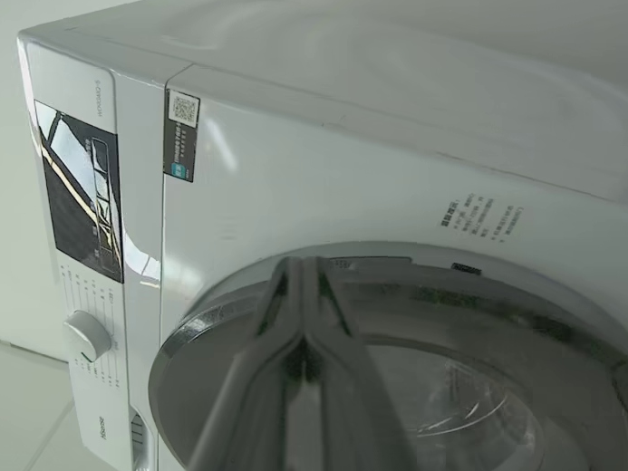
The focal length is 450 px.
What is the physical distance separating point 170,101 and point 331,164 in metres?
0.12

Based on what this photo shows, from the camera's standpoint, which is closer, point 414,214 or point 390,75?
point 414,214

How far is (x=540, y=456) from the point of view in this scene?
1.395 ft

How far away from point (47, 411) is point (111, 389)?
1.11 m

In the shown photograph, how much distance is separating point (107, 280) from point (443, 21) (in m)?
0.70

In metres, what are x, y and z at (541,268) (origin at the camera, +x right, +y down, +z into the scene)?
(0.162, 0.024, 0.325)

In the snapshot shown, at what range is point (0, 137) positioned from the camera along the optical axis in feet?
3.49

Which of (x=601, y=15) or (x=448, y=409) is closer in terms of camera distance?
(x=448, y=409)

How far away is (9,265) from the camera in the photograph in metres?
1.31

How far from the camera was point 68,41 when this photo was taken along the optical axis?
1.073 ft

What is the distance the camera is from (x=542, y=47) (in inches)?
30.94

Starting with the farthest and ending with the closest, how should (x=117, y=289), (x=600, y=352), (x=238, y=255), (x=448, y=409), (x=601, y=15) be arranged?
(x=601, y=15) → (x=448, y=409) → (x=117, y=289) → (x=238, y=255) → (x=600, y=352)

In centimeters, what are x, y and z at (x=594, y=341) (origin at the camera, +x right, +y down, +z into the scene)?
(18.4, 7.0, 29.6)

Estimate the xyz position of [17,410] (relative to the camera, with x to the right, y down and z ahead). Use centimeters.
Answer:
(-93.9, 55.5, 134.9)

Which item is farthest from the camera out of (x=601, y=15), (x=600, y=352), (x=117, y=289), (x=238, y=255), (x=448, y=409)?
(x=601, y=15)

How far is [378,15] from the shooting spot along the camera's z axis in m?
0.80

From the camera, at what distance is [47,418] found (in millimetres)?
1349

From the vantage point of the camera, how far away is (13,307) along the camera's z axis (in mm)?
1414

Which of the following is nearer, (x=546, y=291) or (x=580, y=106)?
(x=546, y=291)

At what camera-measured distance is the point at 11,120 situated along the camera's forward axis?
1.03 m

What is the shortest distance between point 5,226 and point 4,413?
0.60 metres

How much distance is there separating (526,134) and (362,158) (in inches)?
6.33

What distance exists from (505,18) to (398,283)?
677mm
